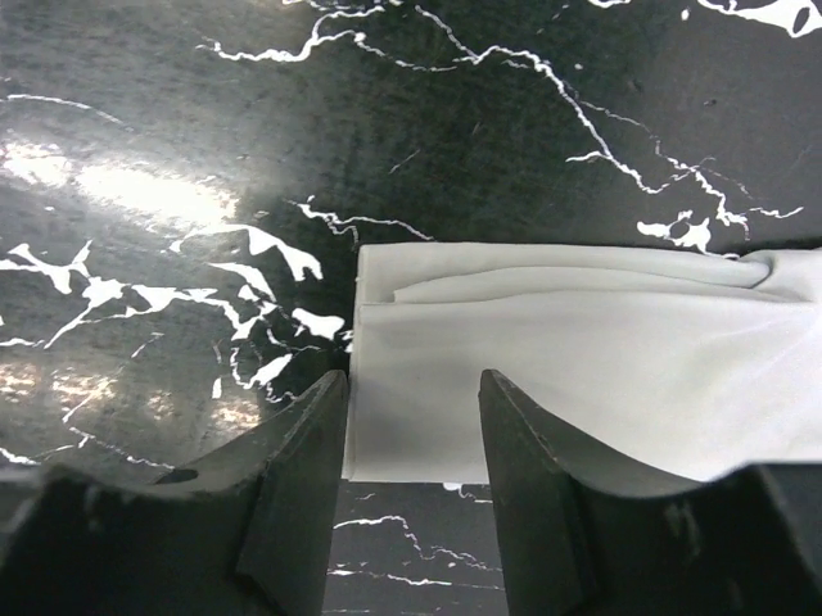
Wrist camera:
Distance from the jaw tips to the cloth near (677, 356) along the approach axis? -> about 0.9 centimeters
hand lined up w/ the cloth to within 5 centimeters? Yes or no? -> no
